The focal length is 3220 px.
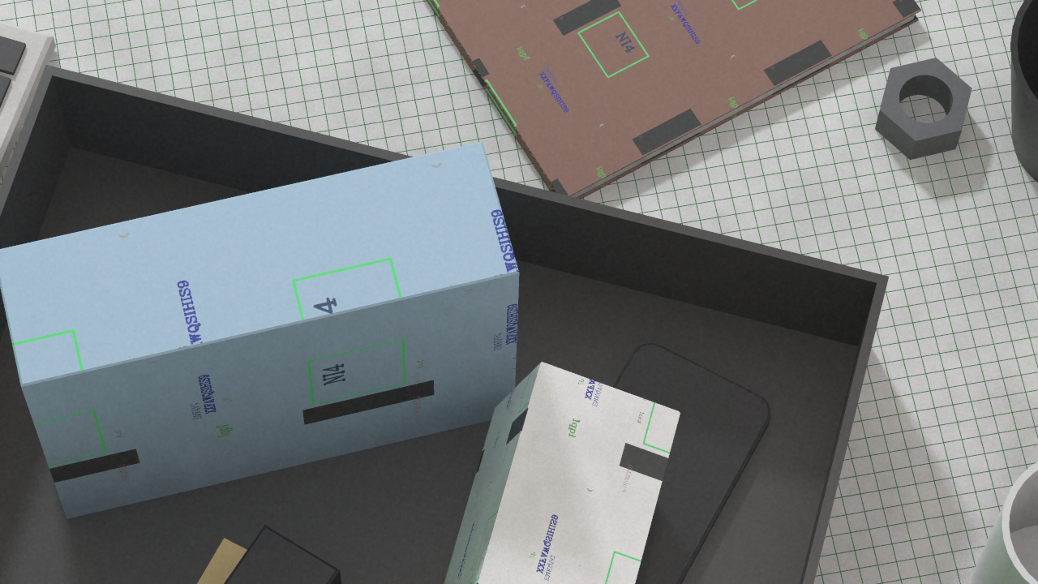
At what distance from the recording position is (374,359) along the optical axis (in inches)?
52.40

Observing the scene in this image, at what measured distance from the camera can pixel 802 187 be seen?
1481mm

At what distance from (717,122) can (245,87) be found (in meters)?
0.220

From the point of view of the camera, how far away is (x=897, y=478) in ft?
4.678

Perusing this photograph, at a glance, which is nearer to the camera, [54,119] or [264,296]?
[264,296]

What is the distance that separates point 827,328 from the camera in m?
1.439

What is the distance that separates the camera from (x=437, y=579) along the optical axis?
140.1cm

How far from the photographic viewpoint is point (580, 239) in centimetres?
142.3

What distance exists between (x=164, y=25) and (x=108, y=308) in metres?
0.267

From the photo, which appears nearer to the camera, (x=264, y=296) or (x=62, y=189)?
(x=264, y=296)

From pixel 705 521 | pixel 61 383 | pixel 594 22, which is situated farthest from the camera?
pixel 594 22

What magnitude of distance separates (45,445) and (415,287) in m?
0.172

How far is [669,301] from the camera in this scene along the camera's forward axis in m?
1.455

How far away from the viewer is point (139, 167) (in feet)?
4.846

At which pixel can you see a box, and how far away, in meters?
[265,328], 1.275 meters

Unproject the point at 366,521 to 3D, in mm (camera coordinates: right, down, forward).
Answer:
(-67, 101, 1411)

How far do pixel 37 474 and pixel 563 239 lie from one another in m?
0.254

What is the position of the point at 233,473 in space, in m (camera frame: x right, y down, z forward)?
(-0.125, 0.079, 1.409)
